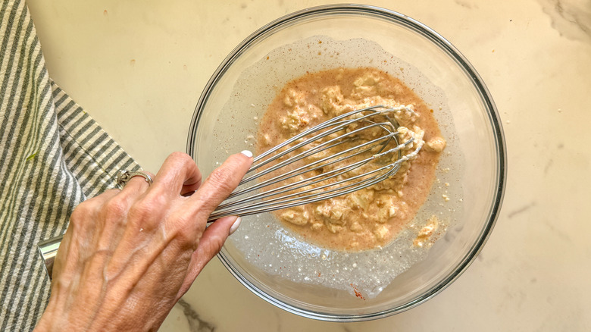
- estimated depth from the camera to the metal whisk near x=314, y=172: 42.2 centimeters.
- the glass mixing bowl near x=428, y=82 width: 21.6 centimeters.
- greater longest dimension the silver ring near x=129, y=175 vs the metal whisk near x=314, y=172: The metal whisk.
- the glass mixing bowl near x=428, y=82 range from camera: 41.4 centimeters.
